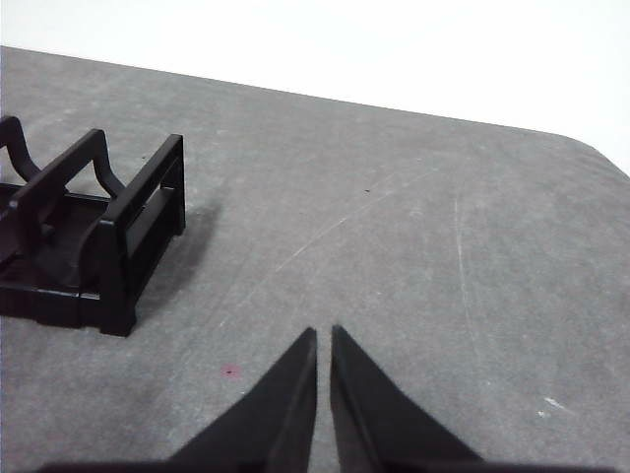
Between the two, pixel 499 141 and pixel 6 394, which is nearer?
pixel 6 394

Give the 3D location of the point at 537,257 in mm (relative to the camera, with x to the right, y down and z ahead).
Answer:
(192, 20, 398)

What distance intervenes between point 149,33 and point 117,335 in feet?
1.795

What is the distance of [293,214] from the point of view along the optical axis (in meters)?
0.396

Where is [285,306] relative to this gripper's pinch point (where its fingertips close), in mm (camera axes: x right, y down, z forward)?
(-26, 19, 174)

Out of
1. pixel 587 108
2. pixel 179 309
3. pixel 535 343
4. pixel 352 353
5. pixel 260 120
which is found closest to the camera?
pixel 352 353

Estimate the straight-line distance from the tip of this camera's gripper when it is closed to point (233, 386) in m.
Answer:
0.138

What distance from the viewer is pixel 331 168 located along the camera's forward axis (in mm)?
486

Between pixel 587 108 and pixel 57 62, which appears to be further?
pixel 587 108

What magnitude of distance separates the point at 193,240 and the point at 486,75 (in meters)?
0.540

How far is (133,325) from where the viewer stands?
26.3 cm

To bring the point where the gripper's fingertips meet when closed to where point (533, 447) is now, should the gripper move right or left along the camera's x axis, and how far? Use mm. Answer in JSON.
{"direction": "right", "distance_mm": 111}

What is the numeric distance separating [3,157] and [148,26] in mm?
343

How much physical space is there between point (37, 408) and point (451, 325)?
245 millimetres

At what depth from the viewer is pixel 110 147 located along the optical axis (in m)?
0.447

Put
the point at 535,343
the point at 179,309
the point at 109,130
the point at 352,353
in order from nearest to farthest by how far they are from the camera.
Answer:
the point at 352,353 < the point at 179,309 < the point at 535,343 < the point at 109,130

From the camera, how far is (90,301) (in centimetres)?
25.1

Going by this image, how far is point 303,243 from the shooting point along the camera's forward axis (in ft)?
1.183

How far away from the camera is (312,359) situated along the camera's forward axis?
0.102m

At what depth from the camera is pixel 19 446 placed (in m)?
0.197

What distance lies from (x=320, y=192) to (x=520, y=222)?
20.4cm

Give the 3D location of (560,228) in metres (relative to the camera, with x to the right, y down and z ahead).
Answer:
(0.241, -0.007, 0.453)

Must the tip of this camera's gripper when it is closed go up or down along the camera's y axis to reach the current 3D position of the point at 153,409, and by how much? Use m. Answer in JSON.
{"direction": "down", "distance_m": 0.057}

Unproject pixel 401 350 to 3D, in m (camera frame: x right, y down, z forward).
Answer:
(0.049, 0.073, 0.281)

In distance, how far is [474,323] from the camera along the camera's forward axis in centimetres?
31.3

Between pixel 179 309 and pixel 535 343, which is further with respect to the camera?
pixel 535 343

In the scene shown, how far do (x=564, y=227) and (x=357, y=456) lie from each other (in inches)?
17.51
